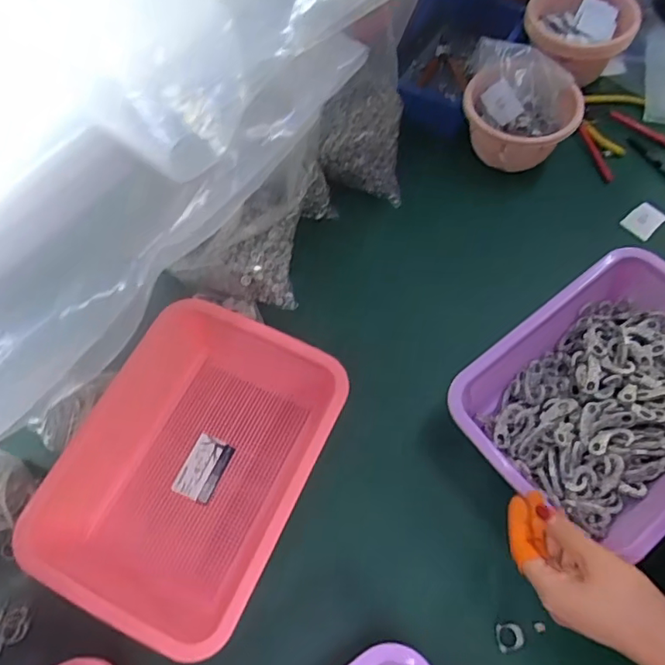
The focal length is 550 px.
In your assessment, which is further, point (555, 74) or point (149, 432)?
point (555, 74)

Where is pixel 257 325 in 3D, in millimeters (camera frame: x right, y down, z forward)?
(-82, -8, 602)

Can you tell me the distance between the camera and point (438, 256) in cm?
80.9

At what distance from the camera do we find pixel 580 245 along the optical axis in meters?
0.786

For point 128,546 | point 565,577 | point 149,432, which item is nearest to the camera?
point 565,577

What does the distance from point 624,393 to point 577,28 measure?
0.583 m

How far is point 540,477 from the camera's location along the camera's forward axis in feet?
1.862

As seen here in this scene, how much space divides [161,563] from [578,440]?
0.446 m

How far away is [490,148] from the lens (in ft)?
2.551

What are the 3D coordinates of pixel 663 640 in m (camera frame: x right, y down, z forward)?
(0.210, 0.196, 0.351)

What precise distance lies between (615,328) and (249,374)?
42.2 centimetres

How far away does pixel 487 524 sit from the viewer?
0.570m

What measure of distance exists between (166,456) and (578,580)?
0.424 m

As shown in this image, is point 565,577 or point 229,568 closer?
point 565,577

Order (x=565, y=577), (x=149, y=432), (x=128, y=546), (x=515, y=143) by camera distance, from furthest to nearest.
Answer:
(x=515, y=143) → (x=149, y=432) → (x=128, y=546) → (x=565, y=577)

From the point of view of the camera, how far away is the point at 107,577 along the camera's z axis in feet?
1.774

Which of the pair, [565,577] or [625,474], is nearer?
[565,577]

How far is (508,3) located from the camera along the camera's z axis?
2.914ft

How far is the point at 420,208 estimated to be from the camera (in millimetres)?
800

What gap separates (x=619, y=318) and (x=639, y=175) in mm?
288

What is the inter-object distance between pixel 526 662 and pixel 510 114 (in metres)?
0.675

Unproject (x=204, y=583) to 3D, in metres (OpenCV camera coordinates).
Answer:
(-0.130, 0.254, 0.559)

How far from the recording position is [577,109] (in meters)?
0.741
